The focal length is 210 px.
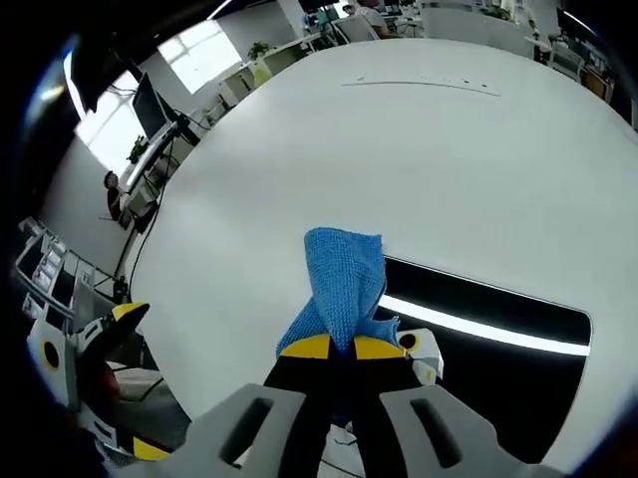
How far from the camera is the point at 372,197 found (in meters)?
0.181

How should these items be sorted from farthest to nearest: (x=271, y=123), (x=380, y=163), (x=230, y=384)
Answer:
(x=271, y=123) → (x=380, y=163) → (x=230, y=384)

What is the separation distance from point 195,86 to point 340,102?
4.672 m

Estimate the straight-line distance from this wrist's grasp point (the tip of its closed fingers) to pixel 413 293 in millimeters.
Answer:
49

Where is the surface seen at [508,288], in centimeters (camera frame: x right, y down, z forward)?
(12.6, 3.2, 10.6)

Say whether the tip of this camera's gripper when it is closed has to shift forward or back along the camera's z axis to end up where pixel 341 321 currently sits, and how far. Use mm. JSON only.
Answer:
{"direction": "back", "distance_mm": 26}

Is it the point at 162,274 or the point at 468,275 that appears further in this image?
the point at 162,274

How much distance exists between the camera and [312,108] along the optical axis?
307mm

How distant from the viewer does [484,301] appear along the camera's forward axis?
4.27 inches

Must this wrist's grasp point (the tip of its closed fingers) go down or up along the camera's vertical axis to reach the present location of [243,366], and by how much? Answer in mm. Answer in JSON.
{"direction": "down", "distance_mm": 53}

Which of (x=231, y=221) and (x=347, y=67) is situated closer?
(x=231, y=221)

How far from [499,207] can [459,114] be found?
0.504 ft

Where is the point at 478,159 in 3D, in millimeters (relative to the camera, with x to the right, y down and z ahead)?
(147, -83, 160)

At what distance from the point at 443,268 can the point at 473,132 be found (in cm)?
17.4

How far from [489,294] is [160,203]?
2.077ft

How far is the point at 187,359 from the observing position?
0.554ft

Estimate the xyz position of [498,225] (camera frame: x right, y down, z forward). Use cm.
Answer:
(13.5, -1.4, 12.8)

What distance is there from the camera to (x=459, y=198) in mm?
151

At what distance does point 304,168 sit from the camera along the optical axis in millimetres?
231

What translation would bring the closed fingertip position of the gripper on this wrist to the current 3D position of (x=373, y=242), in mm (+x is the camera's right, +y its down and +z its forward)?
(16, -56, 5)

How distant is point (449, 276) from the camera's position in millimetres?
126

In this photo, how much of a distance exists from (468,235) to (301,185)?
0.554 ft

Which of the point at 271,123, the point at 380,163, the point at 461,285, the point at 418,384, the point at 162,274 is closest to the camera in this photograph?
the point at 418,384

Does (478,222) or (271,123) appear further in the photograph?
(271,123)

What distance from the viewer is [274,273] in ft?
0.588

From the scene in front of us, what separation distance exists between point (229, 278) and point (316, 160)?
16.2cm

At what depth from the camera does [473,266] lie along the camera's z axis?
0.408 feet
